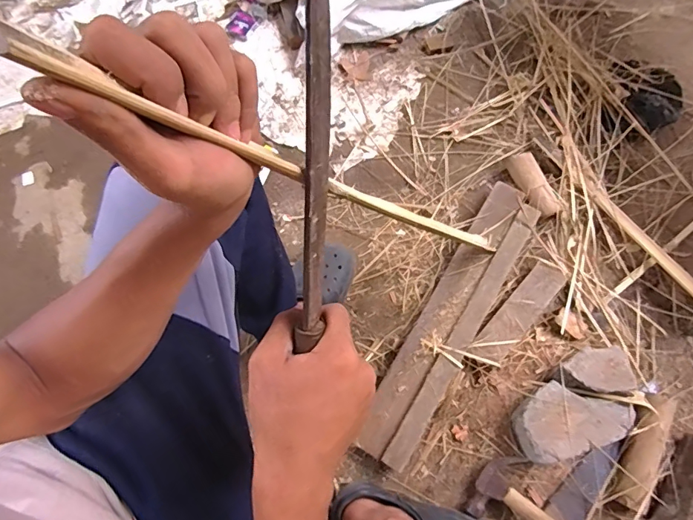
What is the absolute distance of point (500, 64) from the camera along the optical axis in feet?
3.209

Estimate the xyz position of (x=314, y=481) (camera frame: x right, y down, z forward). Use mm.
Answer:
(-20, 138, 279)

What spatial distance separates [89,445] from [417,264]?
2.082ft

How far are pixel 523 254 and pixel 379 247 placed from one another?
282mm

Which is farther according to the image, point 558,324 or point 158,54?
point 558,324

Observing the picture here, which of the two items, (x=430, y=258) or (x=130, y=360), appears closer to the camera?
(x=130, y=360)

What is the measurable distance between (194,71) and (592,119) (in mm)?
936

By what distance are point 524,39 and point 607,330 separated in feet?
2.093

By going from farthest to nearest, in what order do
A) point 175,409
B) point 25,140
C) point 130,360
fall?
point 25,140, point 175,409, point 130,360

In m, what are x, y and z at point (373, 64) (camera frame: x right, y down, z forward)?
(0.062, -0.448, 1.024)

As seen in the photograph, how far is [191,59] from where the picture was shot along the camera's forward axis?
191 mm

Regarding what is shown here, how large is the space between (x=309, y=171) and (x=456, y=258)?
2.051 ft

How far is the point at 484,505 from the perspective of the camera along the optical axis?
0.739 m

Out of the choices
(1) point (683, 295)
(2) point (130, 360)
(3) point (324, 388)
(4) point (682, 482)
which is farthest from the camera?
(1) point (683, 295)

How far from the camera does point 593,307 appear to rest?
0.826 m

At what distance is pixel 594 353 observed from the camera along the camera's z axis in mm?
756

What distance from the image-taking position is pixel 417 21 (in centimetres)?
101.1

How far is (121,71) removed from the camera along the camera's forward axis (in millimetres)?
177

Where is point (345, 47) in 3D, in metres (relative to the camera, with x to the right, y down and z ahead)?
(-0.003, -0.487, 1.024)

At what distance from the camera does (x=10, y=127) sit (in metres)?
1.018

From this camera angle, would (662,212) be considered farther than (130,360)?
Yes

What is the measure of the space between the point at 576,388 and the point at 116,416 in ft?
2.312

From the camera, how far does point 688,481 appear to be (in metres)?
0.702
